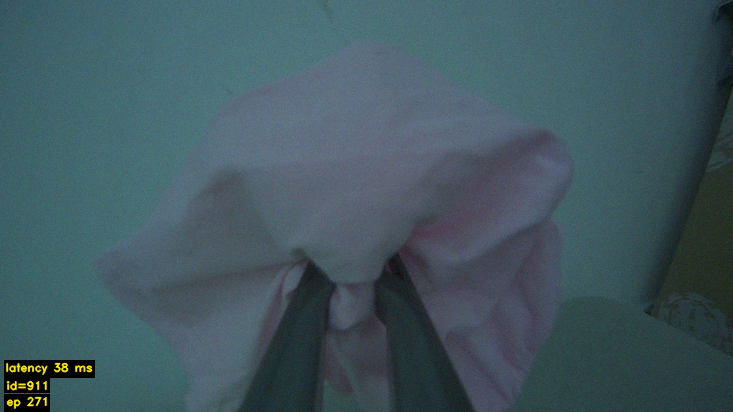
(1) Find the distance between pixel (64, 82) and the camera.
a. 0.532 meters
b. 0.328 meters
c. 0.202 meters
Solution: b. 0.328 meters
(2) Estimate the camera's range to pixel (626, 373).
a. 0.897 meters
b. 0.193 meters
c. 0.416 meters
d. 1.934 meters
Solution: c. 0.416 meters
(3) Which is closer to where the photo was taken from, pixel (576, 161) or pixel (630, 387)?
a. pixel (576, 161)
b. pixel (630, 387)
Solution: b. pixel (630, 387)
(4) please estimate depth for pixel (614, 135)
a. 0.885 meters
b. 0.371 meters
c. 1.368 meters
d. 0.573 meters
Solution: d. 0.573 meters
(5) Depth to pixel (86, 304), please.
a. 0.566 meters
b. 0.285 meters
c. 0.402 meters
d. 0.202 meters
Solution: c. 0.402 meters
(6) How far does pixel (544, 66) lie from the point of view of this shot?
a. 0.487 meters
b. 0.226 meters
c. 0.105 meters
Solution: a. 0.487 meters
